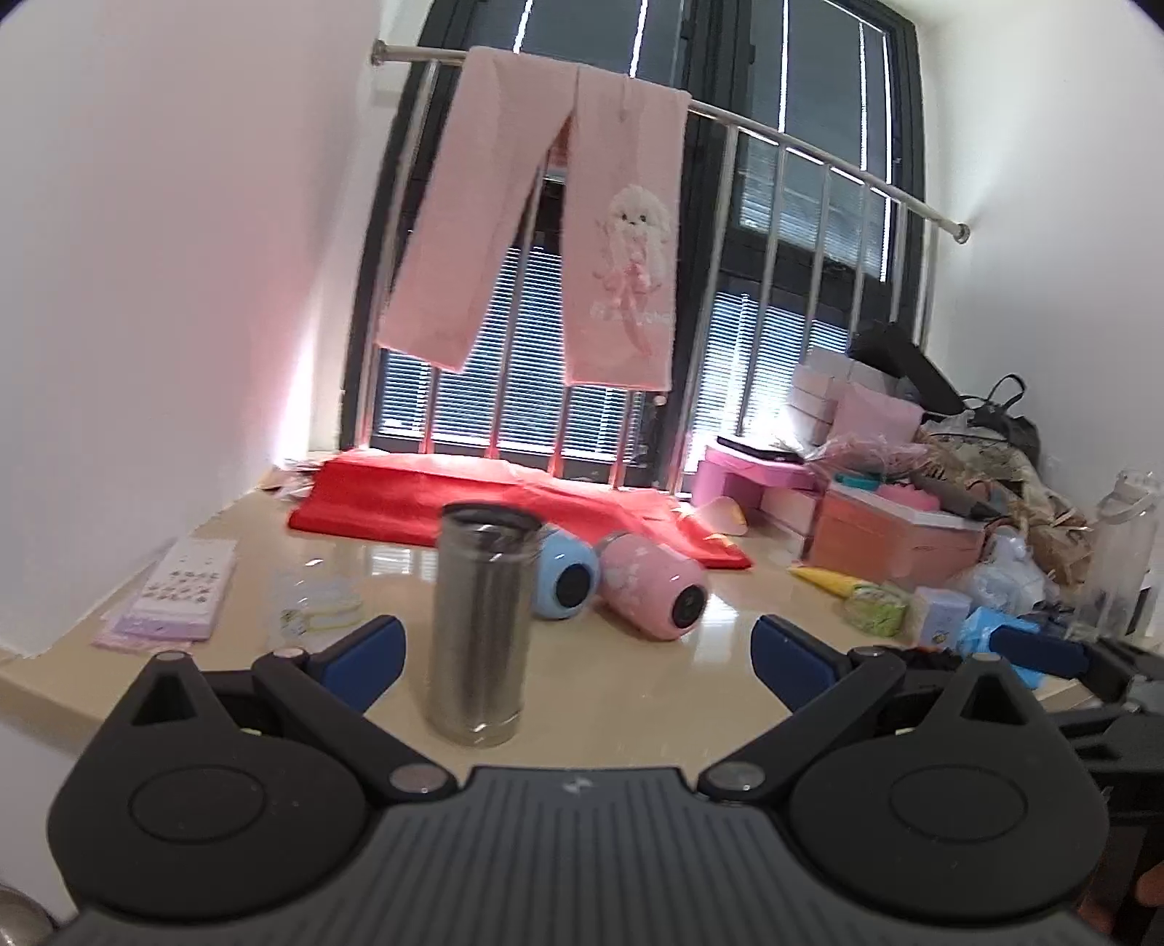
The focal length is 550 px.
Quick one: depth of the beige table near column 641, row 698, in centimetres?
About 40.6 centimetres
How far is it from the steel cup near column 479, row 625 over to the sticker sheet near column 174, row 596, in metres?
About 0.322 metres
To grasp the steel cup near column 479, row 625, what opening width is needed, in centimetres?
About 5.9 centimetres
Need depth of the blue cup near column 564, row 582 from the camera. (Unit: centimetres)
About 50.7 centimetres
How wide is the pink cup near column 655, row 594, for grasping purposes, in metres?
About 0.083 metres
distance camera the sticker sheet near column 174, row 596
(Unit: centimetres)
About 38.8 centimetres
